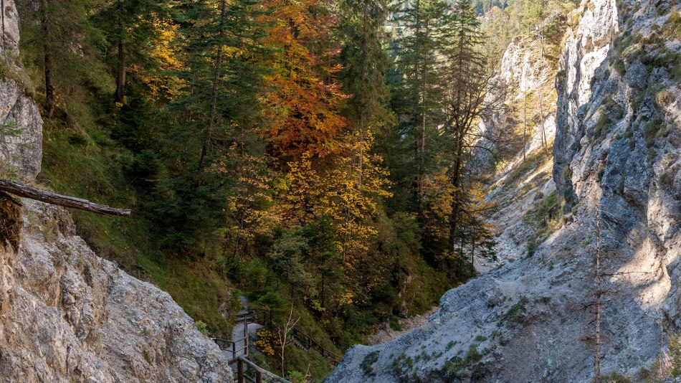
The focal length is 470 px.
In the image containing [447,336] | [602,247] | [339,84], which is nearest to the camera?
[602,247]

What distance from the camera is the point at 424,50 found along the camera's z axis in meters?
28.9

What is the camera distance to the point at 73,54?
16625mm

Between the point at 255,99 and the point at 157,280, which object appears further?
the point at 255,99

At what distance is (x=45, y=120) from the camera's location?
652 inches

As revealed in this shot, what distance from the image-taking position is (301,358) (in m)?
17.8

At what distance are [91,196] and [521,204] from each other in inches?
1469

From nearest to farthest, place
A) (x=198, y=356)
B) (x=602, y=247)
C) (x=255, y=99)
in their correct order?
(x=198, y=356)
(x=602, y=247)
(x=255, y=99)

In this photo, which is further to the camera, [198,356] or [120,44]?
[120,44]

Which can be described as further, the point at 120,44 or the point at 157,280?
the point at 120,44

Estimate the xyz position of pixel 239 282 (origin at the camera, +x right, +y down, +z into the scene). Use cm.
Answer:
(-419, 381, 1961)

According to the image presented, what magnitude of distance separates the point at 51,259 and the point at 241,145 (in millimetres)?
12136

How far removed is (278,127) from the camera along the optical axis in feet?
75.9

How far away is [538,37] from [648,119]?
182 feet

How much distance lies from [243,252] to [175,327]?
10.6 meters

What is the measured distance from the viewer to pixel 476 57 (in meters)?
27.8

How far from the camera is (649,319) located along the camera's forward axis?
10523 millimetres

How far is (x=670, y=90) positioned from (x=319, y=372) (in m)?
14.4

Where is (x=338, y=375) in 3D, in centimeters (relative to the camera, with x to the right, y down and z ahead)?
(-6, 632, 1619)

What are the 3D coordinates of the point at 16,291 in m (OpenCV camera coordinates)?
(-4.05, 1.25, 5.89)

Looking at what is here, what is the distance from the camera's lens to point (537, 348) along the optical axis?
1247 centimetres

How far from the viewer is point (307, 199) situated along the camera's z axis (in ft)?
79.6

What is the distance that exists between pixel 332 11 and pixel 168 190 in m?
17.9
